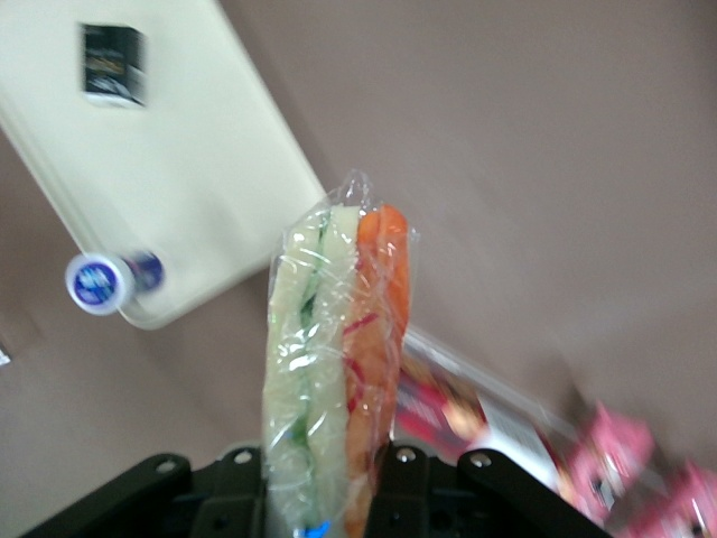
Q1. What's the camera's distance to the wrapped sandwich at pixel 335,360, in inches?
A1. 4.9 inches from the camera.

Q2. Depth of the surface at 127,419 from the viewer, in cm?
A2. The depth is 50.6 centimetres.

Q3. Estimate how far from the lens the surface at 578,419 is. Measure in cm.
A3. The surface at 578,419 sits about 48.2 centimetres away.

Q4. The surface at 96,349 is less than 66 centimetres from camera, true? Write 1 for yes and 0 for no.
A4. 1

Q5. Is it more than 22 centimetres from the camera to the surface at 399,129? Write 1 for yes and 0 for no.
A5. 1

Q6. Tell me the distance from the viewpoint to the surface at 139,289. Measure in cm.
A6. Roughly 44.2 centimetres from the viewpoint.

